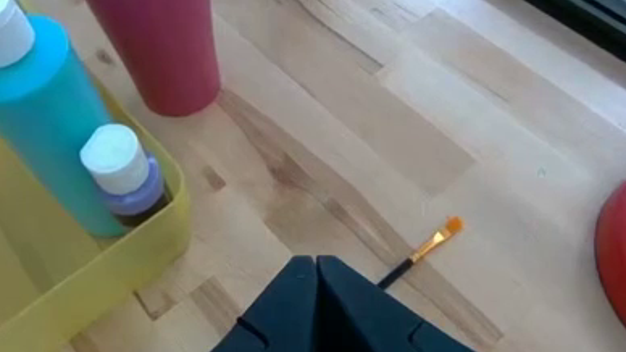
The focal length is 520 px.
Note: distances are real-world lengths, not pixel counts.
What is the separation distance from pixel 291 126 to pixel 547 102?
0.174m

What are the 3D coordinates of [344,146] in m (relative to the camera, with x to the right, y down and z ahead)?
(0.020, -0.020, 0.352)

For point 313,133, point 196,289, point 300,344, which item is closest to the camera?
point 300,344

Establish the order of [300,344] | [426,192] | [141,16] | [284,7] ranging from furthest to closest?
[284,7] → [426,192] → [141,16] → [300,344]

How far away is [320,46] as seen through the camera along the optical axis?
1.308 ft

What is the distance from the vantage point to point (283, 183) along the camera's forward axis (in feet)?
1.111

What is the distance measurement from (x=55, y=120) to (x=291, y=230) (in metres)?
0.153

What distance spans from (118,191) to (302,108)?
0.164 meters

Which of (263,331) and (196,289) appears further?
(196,289)

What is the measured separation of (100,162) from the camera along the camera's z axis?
0.224m

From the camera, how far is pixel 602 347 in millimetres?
286

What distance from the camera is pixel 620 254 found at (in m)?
0.293

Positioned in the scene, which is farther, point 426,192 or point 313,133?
point 313,133

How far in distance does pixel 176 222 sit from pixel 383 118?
16.3 cm

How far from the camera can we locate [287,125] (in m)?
0.361

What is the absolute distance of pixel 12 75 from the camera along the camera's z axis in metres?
0.203

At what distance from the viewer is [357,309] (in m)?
0.081

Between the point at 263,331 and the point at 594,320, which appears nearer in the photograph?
the point at 263,331

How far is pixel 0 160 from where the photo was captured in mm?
349

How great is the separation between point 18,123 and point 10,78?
0.068ft

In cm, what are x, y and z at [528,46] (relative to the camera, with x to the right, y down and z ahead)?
(15.5, -9.4, 39.5)

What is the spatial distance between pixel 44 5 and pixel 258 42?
0.190 meters

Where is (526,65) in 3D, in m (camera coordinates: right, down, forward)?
(0.150, -0.078, 0.386)
